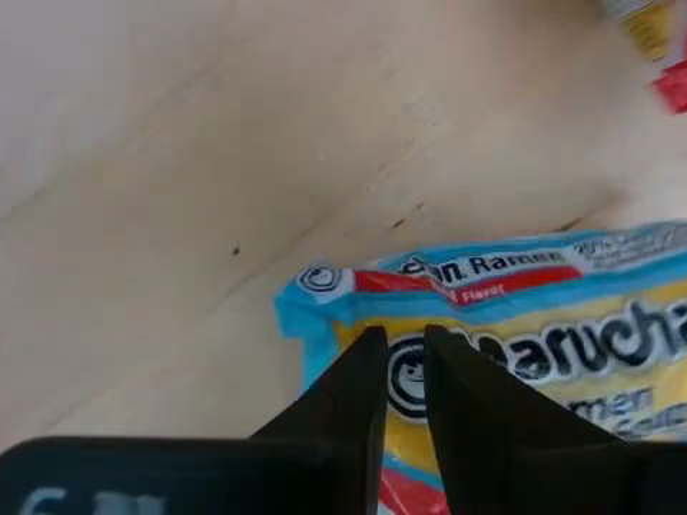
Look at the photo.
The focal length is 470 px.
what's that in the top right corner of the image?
It's something blurry and cut off by the frame, with yellow, whitish and red parts.
What distance is the point at x=162, y=487 from the camera at?
36 millimetres.
What's the distance to the point at x=312, y=235 from the camera position?
125 millimetres.
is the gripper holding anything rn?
It doesn't look like it's gripping anything, its open fingers are just over the printed packaging.
Where along the depth axis is the blue packet @ x=556, y=344, counting from the camera?
119 millimetres.
Does the point at x=570, y=212 appear closer to the camera than the point at x=427, y=386 in this picture? Reply YES or NO.
NO.
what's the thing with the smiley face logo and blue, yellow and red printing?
a Maruchan ramen packet
